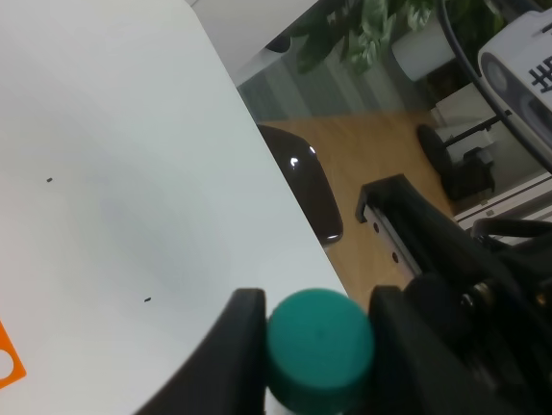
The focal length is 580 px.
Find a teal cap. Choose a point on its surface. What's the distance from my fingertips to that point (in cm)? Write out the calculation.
Where the fingertips would meet: at (317, 329), depth ≈ 12.4 cm
Teal cap: at (319, 348), depth ≈ 10.7 cm
Forward = object depth - fingertip depth = 10.7 - 12.4 = -1.7 cm
Right of the fingertips ≈ 0.0 cm
Down from the fingertips ≈ -0.1 cm
Straight-line distance = √(forward² + right² + down²) = √((-1.7)² + 0.0² + (-0.1)²) = 1.7 cm
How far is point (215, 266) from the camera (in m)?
0.52
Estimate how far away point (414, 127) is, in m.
3.73
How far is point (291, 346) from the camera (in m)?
0.11
